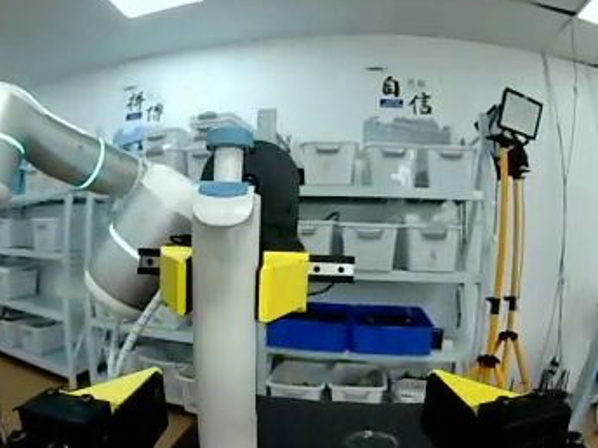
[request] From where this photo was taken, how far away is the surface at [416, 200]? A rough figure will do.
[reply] 2.1 m
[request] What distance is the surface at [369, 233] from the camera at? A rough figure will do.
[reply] 1.7 m
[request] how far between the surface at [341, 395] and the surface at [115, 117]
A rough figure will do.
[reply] 2.7 m
